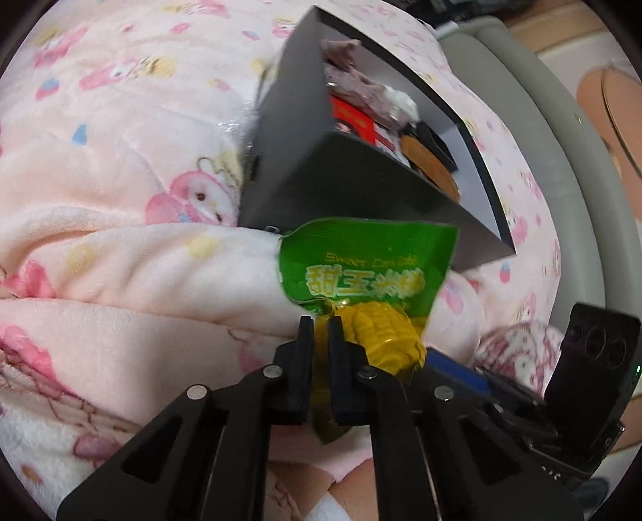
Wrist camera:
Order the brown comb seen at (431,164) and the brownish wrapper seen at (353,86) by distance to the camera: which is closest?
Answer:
The brownish wrapper sits closer.
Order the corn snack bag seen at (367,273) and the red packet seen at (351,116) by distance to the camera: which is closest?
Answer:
The corn snack bag sits closer.
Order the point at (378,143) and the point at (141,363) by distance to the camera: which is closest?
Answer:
The point at (141,363) sits closer.
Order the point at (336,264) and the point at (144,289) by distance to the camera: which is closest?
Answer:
The point at (144,289) sits closer.
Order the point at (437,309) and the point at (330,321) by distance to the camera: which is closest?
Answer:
The point at (330,321) sits closer.
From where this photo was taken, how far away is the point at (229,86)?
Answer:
6.8 in from the camera.
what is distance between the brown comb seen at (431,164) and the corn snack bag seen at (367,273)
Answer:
approx 8.4 in
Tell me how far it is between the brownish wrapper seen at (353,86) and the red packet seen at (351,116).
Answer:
Close to 1.5 in.
